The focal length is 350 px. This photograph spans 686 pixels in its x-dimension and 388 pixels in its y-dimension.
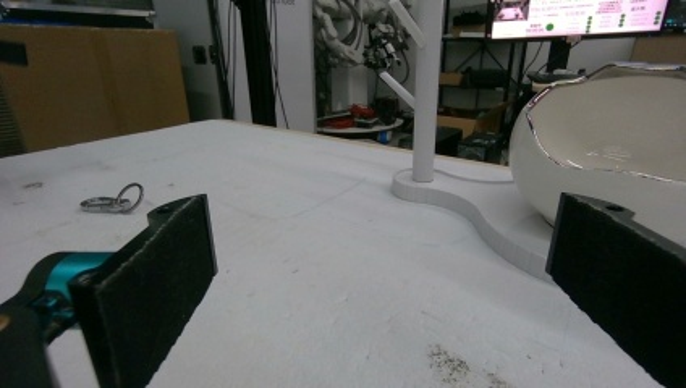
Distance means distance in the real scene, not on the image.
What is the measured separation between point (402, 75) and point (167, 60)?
2102 mm

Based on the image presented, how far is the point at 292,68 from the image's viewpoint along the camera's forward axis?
250.1 cm

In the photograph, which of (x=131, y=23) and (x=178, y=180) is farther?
(x=131, y=23)

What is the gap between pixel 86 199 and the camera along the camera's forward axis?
33.3 centimetres

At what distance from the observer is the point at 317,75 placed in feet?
9.498

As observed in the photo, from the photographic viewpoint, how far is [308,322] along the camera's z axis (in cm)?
18.4

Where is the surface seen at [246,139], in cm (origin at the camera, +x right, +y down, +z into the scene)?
(-15.2, -8.5, 55.8)

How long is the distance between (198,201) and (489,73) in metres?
2.989

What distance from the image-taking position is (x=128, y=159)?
1.567ft

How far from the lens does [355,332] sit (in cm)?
17.7

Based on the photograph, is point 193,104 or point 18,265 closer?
point 18,265

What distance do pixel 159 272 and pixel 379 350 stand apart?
12.5 cm

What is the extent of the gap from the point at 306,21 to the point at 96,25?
50.07 inches

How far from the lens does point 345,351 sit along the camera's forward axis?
0.545 feet

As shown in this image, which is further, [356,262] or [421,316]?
[356,262]

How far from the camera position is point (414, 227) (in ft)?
0.908

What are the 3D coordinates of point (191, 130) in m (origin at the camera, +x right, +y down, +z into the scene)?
(-0.274, -0.115, 0.637)
